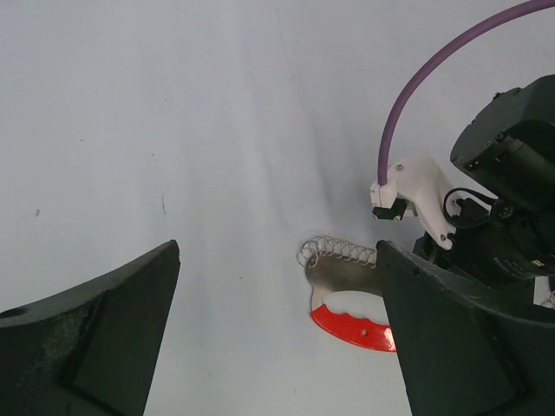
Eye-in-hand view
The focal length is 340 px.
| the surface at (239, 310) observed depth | 35 cm. |
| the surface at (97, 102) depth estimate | 42 cm. |
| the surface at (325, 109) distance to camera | 44 cm. |
